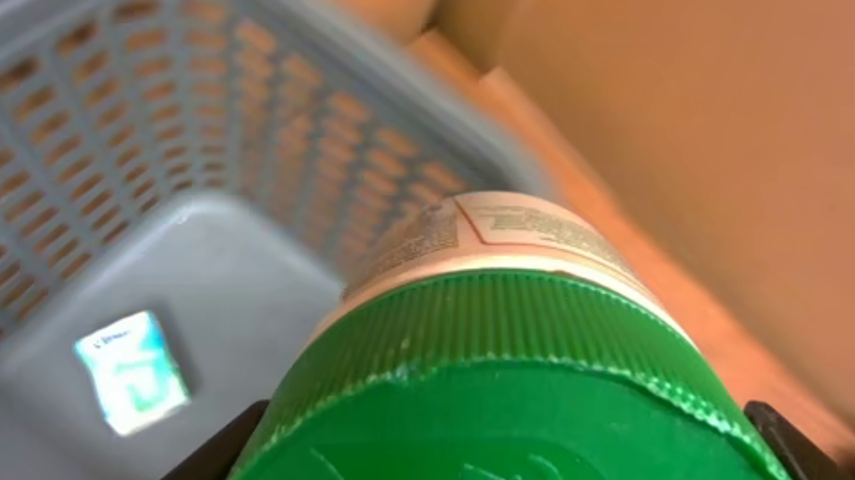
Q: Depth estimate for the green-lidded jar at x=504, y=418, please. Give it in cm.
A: Somewhere near 6.0 cm.
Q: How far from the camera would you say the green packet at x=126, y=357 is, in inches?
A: About 16.3 in.
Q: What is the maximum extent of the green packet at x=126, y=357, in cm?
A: 7.6 cm.
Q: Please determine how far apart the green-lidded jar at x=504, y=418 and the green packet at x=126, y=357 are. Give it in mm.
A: Close to 441 mm.
